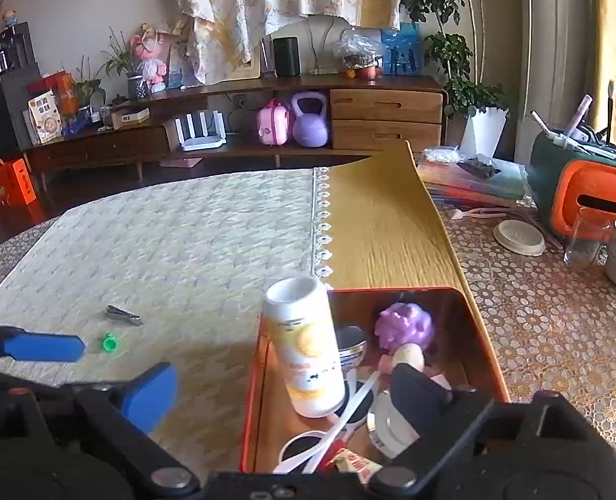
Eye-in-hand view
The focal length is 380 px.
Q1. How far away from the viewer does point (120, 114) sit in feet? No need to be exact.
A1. 6

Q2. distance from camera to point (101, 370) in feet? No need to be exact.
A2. 1

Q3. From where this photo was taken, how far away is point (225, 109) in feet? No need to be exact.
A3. 7

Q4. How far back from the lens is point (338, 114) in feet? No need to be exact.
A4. 5

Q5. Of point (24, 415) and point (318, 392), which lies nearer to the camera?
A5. point (24, 415)

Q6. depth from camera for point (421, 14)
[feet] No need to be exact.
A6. 5

